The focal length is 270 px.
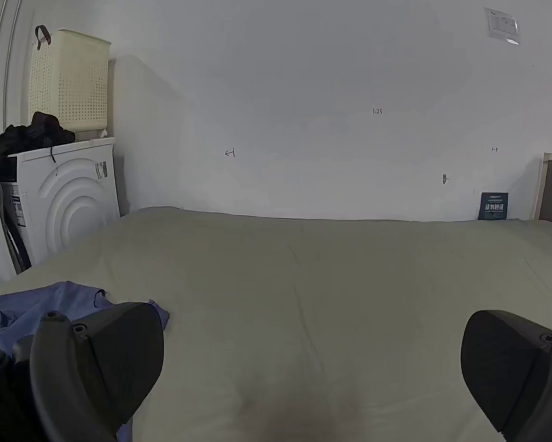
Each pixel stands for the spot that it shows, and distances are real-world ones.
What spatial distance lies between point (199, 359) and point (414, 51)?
127.3cm

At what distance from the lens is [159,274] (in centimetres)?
67.9

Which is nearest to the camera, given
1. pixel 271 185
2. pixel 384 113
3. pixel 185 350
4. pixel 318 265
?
pixel 185 350

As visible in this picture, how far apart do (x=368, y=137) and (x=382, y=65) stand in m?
0.33

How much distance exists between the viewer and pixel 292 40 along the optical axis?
3.139 feet

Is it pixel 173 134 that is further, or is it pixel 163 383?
pixel 173 134

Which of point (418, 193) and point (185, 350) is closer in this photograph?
point (185, 350)

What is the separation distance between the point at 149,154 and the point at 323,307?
3.722 feet

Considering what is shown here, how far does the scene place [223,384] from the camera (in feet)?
1.23

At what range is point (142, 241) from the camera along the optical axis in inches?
33.98

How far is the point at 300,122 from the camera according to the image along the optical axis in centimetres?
106.9

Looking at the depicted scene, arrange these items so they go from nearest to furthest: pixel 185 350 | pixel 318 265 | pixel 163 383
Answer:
pixel 163 383, pixel 185 350, pixel 318 265

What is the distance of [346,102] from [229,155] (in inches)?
22.12

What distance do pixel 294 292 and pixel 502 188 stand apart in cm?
114.7

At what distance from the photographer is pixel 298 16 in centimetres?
91.3

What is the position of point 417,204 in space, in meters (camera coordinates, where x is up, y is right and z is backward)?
(0.063, 0.631, -1.086)

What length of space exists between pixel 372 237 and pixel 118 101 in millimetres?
1401

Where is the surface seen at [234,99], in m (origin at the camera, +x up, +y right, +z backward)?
(0.522, -0.195, -1.086)

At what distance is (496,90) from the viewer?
0.83 meters

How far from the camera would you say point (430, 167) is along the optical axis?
40.29 inches

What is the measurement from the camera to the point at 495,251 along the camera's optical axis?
688 millimetres

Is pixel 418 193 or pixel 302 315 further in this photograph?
pixel 418 193

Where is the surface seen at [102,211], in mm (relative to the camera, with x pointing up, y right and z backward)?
(17, -817, -1110)
